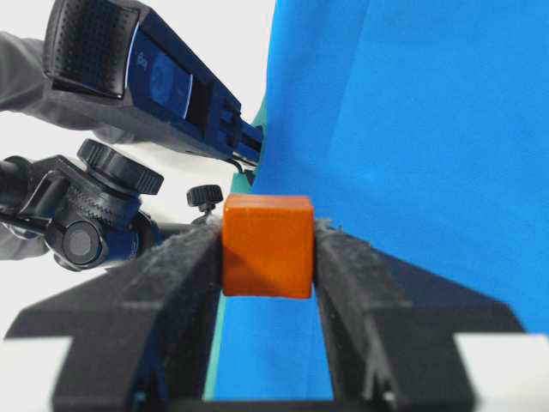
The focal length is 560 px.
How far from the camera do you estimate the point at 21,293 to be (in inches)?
33.10

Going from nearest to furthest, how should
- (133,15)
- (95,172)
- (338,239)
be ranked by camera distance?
(338,239)
(133,15)
(95,172)

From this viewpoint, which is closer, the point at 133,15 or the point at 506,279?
the point at 133,15

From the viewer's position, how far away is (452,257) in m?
0.367

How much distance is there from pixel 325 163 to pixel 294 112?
0.134ft

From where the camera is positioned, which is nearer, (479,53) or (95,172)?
(95,172)

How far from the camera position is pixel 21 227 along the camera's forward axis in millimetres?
281

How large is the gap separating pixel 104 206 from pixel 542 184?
267mm

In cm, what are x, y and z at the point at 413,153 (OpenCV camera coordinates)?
(9.6, -4.1, 37.5)

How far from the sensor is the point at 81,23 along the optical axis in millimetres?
156

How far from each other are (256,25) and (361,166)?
1.745 ft

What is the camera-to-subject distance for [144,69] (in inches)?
6.85

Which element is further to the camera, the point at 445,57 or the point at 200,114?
the point at 445,57

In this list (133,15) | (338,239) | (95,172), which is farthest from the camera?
(95,172)

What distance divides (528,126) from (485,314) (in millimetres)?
320

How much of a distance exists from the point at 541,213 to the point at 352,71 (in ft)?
0.510

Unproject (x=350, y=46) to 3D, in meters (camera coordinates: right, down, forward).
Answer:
(0.055, -0.117, 0.389)

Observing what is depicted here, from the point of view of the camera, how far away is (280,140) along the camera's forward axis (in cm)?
38.2

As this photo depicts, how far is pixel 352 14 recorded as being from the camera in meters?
0.391

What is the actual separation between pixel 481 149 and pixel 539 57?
0.225ft

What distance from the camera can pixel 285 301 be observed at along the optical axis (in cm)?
38.7

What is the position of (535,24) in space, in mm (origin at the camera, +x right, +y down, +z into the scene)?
(171, -123, 360)

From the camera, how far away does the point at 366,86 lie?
385mm
